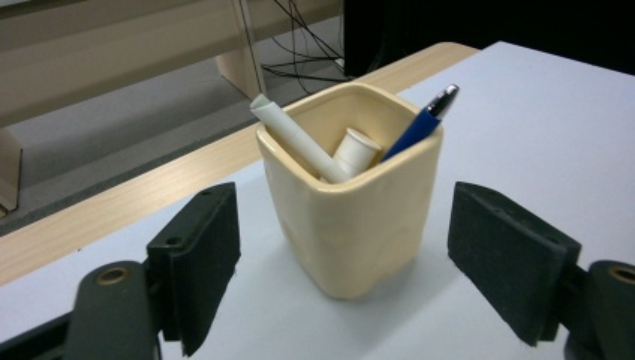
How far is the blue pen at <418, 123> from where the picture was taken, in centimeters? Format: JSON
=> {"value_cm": 16.3}
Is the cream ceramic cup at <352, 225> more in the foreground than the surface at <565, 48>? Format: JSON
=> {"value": true}
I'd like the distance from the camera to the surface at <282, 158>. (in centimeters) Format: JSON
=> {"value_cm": 16.5}
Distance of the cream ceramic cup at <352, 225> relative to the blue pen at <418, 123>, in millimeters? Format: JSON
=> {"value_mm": 61}
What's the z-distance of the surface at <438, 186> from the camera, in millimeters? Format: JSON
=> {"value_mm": 292}
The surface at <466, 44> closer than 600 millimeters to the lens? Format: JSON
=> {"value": false}
